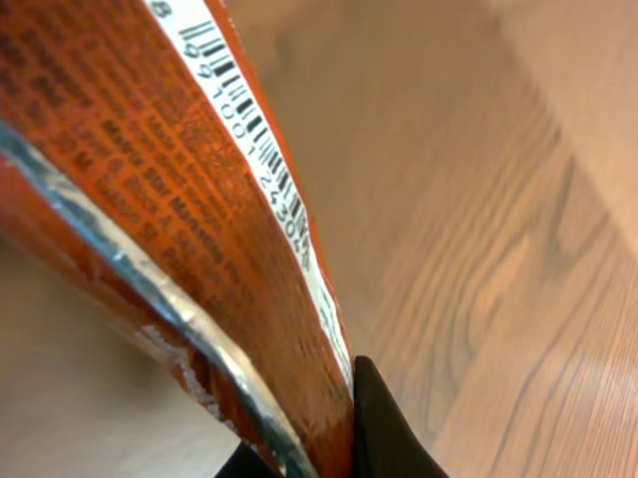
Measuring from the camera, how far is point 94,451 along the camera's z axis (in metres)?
0.14

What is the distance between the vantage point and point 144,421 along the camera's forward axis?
151 millimetres

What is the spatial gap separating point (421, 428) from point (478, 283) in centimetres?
8.8

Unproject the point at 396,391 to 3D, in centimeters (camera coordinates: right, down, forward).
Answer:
(3.8, 7.4, 21.5)

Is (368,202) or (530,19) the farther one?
(530,19)

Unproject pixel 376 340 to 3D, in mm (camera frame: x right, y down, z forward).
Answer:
(27, 48, 211)

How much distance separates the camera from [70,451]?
0.455 feet

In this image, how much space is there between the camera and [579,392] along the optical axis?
30.6 cm

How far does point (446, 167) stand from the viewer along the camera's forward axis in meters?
0.25

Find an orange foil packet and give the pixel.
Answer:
(131,200)

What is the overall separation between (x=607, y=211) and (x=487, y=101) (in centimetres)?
15.8

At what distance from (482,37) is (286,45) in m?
0.15

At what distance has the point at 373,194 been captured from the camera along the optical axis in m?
0.22

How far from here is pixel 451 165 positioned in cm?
25.2

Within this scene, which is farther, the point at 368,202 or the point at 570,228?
the point at 570,228

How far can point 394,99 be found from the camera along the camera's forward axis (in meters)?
0.23

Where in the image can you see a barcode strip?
[252,142]

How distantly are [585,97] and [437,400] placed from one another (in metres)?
0.23
